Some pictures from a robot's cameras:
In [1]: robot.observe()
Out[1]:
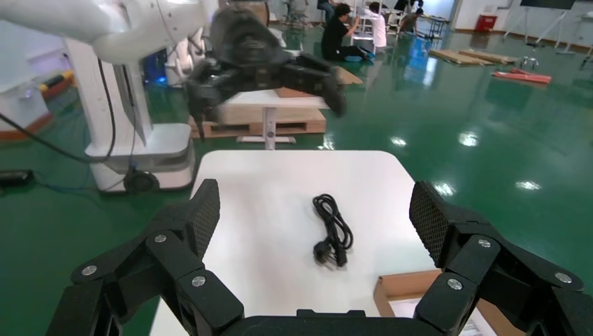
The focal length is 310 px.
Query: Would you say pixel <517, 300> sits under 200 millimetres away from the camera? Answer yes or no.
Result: yes
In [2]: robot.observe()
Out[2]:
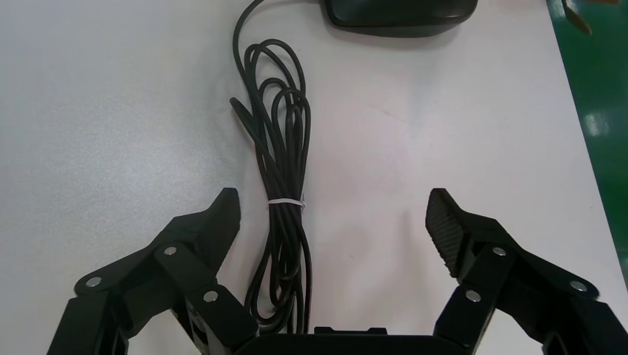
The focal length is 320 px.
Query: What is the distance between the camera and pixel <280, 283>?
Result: 178 millimetres from the camera.
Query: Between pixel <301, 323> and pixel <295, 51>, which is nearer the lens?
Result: Pixel <301, 323>, I think.
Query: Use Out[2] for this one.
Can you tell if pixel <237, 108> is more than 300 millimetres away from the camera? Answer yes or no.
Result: no
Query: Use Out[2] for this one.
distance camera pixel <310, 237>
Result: Maybe 190 millimetres.
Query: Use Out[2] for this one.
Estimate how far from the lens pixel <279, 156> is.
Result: 184 millimetres.
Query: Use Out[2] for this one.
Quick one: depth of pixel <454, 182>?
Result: Estimated at 214 millimetres.
